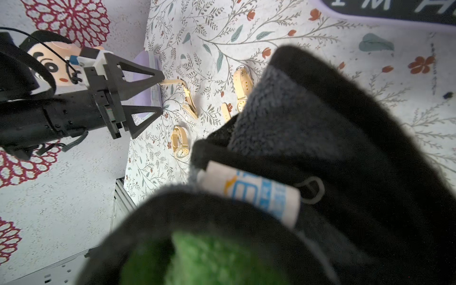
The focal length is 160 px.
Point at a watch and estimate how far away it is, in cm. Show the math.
Location: (179, 143)
Edge pixels: (176, 125), (182, 157)
Size in the image = √((182 - 176)² + (157 - 125)²) = 33 px
Actual size ≈ 7.4 cm
Depth = focal length × actual size / size in the image = 160 × 7.4 / 33 = 35.9 cm
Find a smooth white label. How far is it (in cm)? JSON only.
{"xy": [233, 183], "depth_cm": 6.1}
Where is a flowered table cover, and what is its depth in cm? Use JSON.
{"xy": [206, 37], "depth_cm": 33.9}
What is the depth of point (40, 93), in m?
0.191
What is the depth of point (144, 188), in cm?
50.6
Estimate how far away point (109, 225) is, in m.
0.691
